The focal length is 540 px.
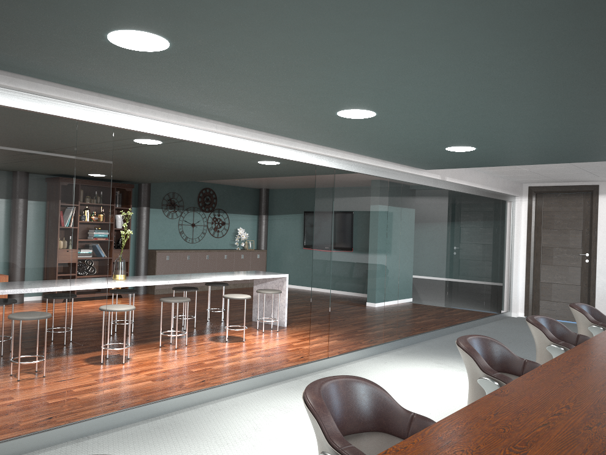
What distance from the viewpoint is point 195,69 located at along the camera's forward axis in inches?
103

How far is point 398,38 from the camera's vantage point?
210cm

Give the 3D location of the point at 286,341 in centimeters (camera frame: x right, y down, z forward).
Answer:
(-19, 131, 627)

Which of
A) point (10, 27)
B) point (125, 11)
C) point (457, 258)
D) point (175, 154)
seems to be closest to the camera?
point (125, 11)

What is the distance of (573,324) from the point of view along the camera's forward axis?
8314 millimetres

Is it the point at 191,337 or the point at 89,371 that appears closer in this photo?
the point at 89,371

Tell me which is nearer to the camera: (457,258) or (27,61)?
(27,61)

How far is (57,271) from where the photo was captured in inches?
123

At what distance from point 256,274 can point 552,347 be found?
421 cm

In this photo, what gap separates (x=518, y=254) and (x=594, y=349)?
249 inches

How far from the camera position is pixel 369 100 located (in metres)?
3.10

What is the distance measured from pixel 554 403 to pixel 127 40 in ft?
6.94

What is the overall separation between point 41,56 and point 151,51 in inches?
22.6

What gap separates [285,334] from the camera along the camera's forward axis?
21.9 ft

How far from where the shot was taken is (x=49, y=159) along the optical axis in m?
3.07

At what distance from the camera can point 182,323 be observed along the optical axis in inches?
283

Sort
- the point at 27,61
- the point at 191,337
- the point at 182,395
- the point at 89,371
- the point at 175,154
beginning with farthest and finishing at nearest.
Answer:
the point at 191,337 → the point at 175,154 → the point at 182,395 → the point at 89,371 → the point at 27,61

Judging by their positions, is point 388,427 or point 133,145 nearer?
point 388,427

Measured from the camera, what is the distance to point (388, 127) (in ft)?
12.6

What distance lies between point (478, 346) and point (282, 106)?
1.78 meters

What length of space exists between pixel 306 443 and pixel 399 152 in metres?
2.80

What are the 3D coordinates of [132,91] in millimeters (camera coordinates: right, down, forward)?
(-973, -773, 3092)

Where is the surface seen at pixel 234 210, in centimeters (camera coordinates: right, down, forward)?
(-153, -37, 1208)
